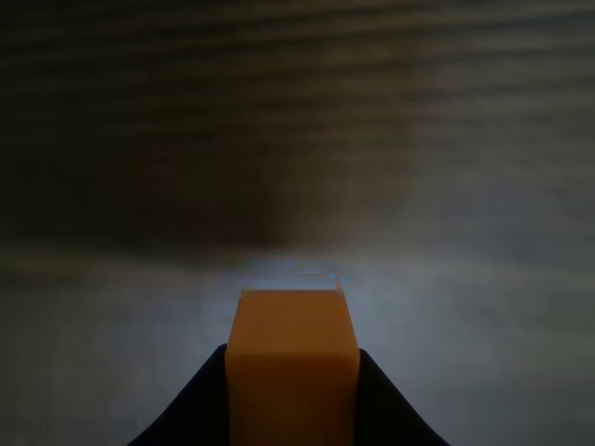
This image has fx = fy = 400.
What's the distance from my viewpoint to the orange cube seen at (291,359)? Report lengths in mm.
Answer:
It's roughly 79 mm from the lens.
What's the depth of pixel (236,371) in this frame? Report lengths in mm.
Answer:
Close to 78 mm.
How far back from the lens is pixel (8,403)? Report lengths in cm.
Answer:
The depth is 15.2 cm.
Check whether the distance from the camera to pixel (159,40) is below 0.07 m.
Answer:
nope
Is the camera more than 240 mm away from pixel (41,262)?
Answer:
nope
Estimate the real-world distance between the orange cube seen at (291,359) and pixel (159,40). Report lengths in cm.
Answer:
About 10.3 cm, straight-line.
